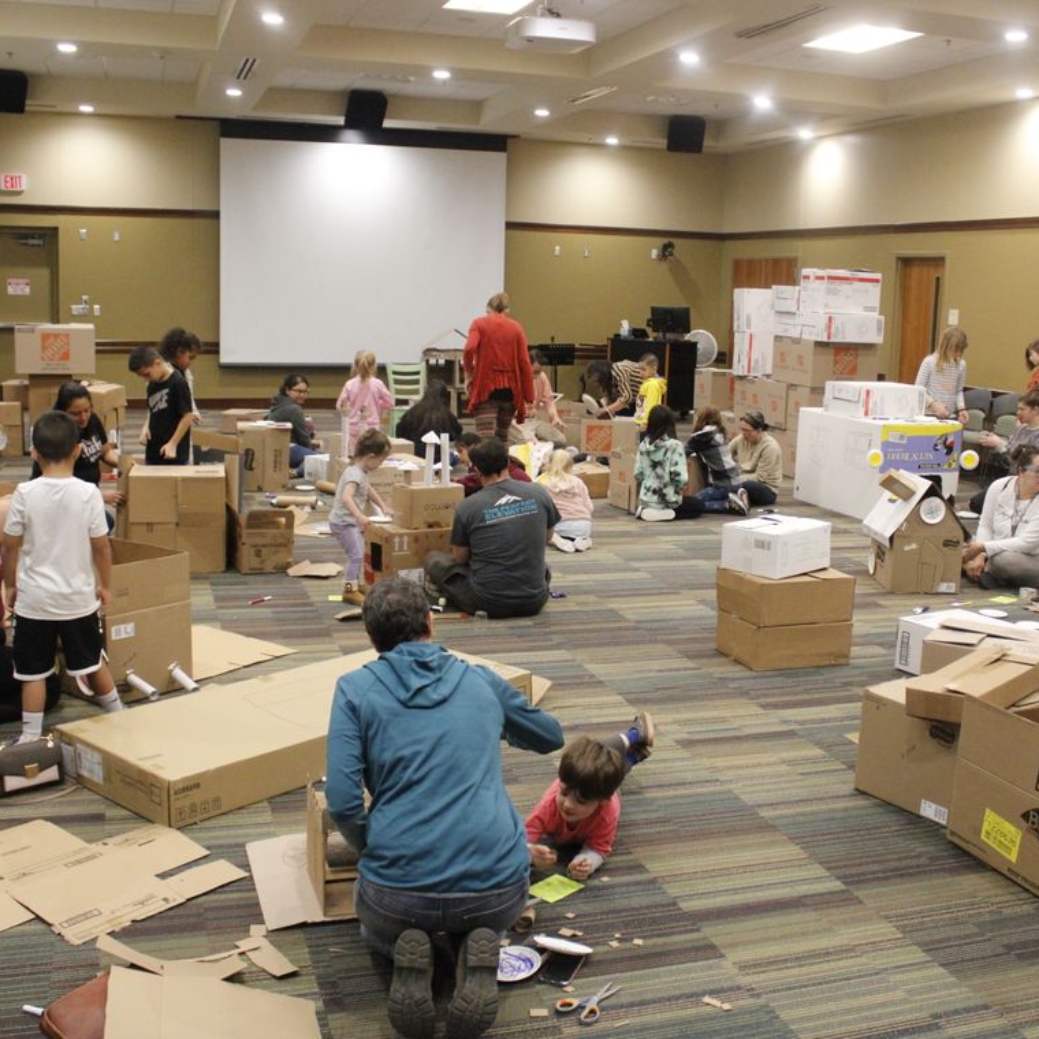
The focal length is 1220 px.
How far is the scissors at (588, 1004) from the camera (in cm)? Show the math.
Edge pixels: (553, 1008), (619, 990)
Actual size parallel to the image plane ≈ 17.1 cm
Size in pixels = sqrt((619 - 553)^2 + (1008 - 990)^2) = 68 px
Distance = focal length * actual size / size in pixels = 1220 * 17.1 / 68 = 306.8 cm
